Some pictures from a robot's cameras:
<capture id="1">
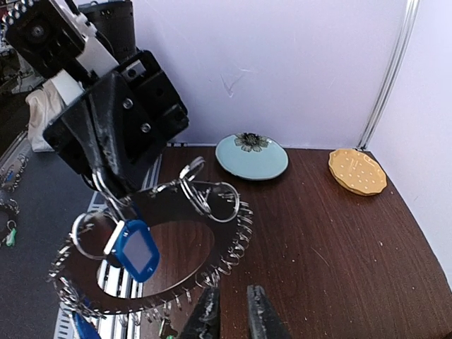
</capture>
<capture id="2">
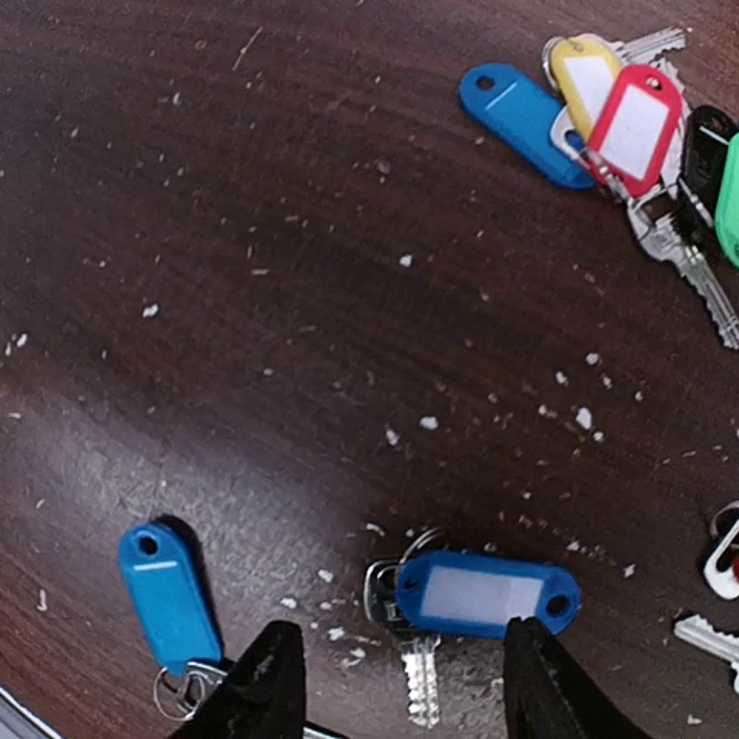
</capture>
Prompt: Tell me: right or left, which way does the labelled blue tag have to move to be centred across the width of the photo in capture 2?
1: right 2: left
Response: 2

